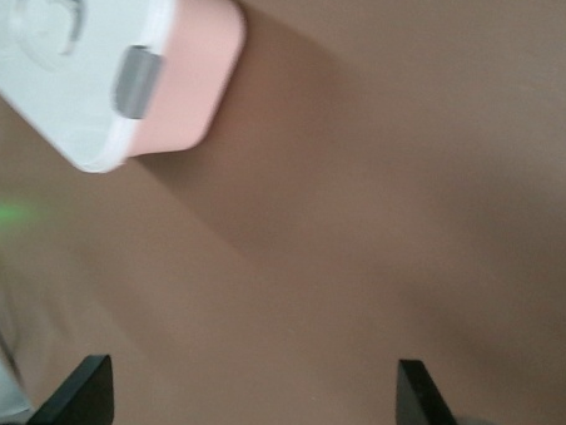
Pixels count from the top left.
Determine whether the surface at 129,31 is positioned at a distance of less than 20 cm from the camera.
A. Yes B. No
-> B
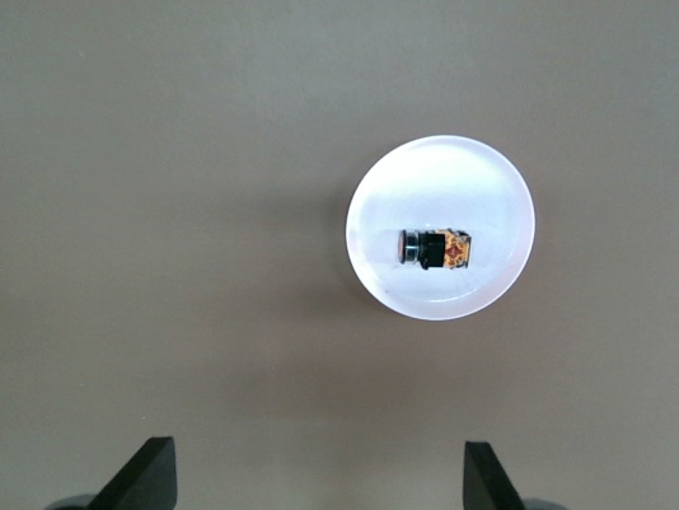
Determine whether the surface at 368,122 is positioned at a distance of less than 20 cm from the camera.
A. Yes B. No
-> B
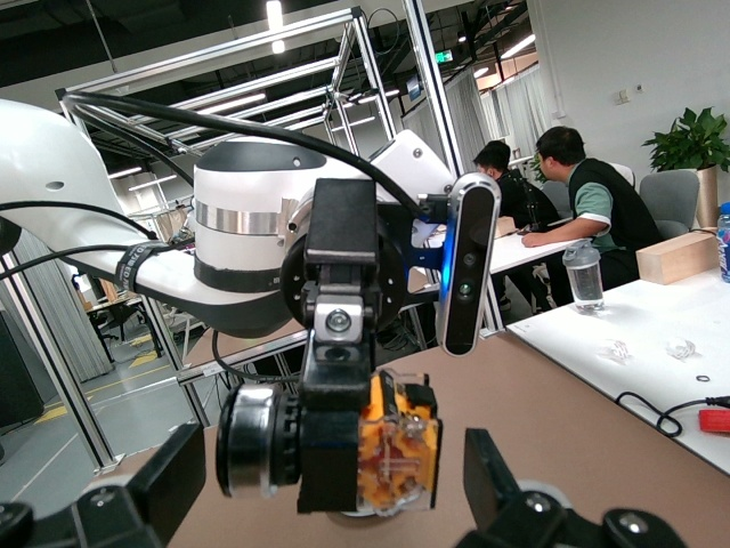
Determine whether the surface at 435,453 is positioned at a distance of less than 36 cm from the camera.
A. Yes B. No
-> A
